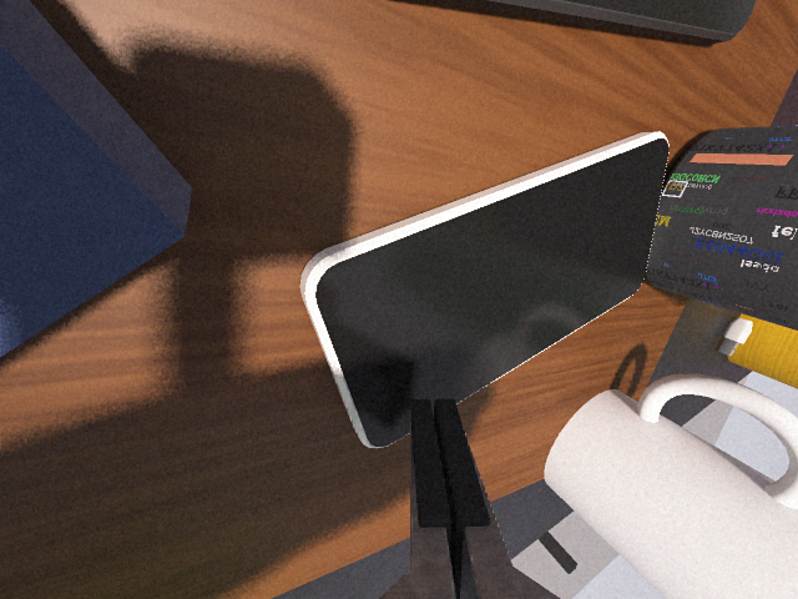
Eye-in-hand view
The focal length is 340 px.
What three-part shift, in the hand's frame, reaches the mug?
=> right: 0.114 meters / down: 0.054 meters / forward: 0.027 meters
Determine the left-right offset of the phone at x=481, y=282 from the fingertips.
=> right: 0.016 meters
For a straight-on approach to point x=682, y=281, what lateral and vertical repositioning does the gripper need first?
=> right: 0.113 meters / up: 0.035 meters
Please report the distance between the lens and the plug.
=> 0.261 meters
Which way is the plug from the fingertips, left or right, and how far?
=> right: 0.250 meters
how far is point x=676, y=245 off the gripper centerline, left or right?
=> right: 0.105 meters
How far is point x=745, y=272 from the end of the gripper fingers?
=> 0.128 meters
